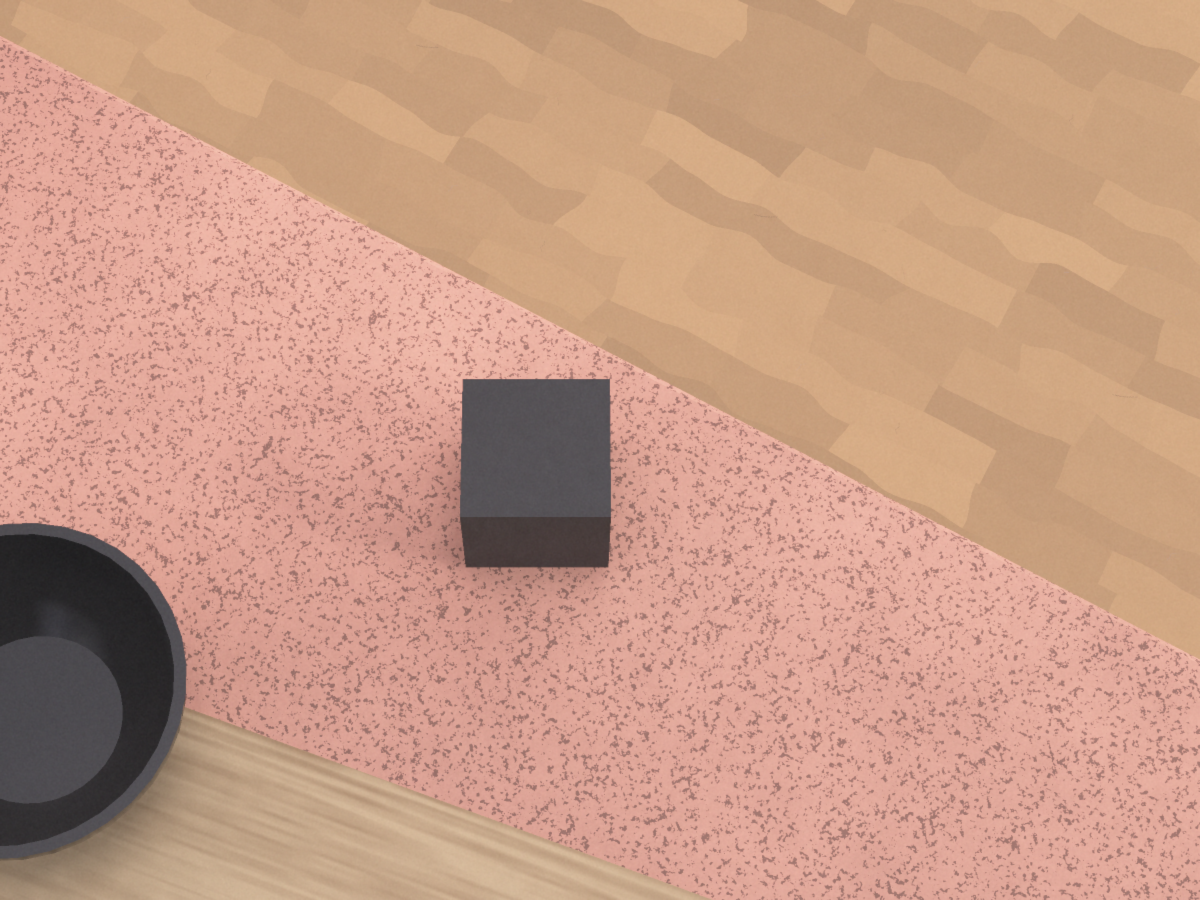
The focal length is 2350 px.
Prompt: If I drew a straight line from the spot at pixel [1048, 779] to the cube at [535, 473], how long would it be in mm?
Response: 152 mm

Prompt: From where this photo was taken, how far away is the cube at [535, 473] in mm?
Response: 587 mm

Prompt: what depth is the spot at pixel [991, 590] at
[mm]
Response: 616 mm

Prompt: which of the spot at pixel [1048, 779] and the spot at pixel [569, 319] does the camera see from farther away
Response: the spot at pixel [569, 319]

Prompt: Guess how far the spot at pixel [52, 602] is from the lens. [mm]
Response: 600 mm

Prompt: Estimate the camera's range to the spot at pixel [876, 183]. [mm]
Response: 1643 mm

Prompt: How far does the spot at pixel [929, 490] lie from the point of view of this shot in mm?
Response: 1556 mm

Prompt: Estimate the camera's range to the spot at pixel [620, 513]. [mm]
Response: 623 mm

